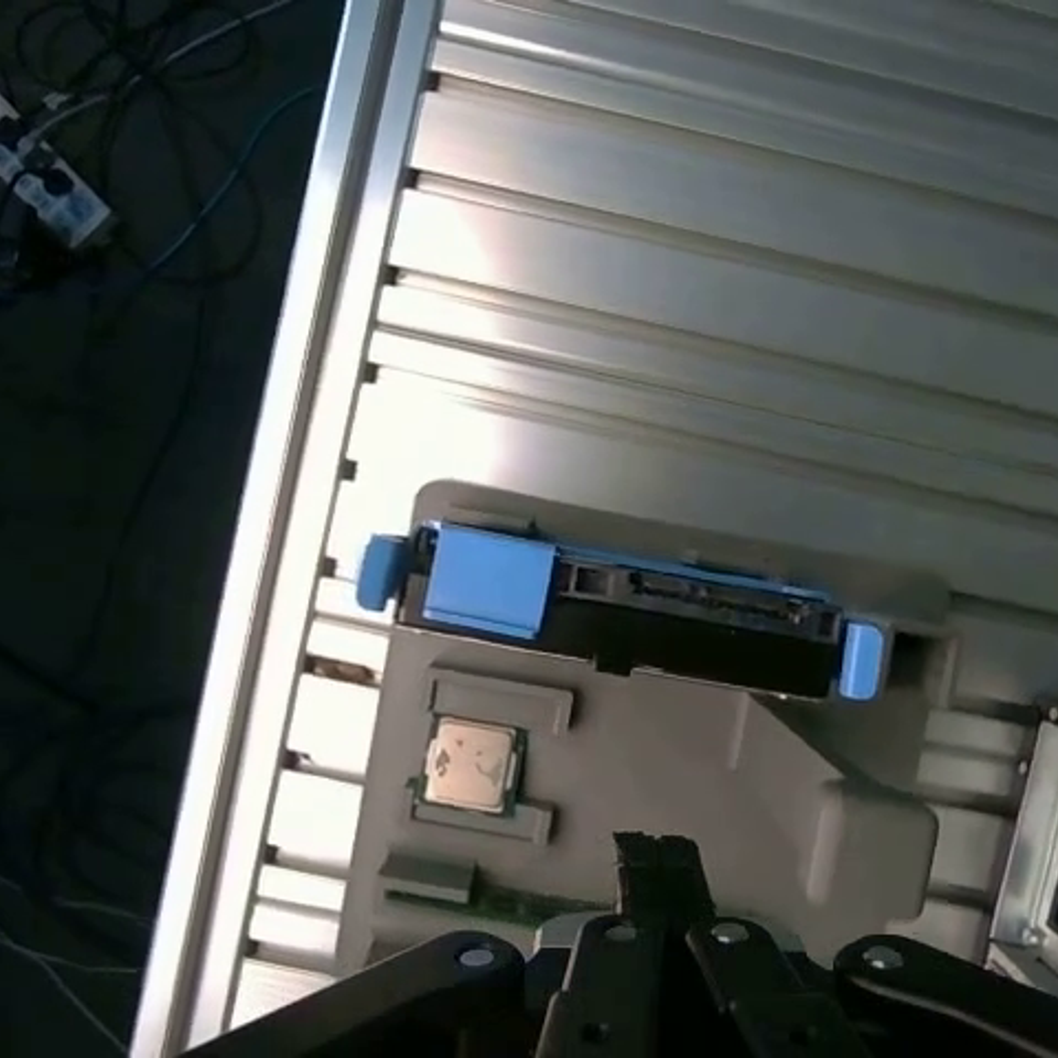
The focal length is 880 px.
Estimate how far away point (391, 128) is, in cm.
34.2
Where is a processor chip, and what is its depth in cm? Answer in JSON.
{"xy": [470, 770], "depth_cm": 33.5}
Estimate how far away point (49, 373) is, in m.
1.109
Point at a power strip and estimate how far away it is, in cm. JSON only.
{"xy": [78, 214], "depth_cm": 109.5}
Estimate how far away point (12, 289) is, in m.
1.046
